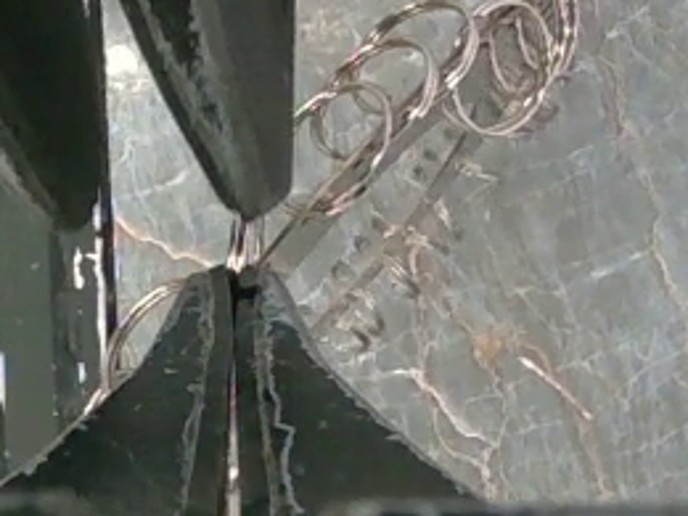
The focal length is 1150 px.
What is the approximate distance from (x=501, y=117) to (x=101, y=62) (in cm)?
30.1

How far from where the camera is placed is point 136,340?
42.2 centimetres

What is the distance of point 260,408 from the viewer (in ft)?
0.33

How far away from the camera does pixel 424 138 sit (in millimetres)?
428

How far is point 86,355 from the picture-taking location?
42.0 cm

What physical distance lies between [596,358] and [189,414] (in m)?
0.35

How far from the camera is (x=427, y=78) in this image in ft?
1.40

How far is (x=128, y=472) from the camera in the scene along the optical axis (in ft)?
0.28

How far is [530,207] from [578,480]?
0.329 feet

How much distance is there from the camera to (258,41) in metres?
0.12

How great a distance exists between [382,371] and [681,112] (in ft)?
0.48

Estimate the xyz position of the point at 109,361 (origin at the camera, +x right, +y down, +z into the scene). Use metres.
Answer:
(-0.087, 0.037, 0.420)

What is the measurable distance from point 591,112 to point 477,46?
4.9 centimetres

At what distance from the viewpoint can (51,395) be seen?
0.42 metres

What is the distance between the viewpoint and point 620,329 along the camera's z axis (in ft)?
1.42

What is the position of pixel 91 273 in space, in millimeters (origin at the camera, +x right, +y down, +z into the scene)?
(-94, 5, 420)

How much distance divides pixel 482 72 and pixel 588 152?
0.05 metres

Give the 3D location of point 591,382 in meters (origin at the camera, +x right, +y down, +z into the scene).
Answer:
(0.089, 0.044, 0.431)
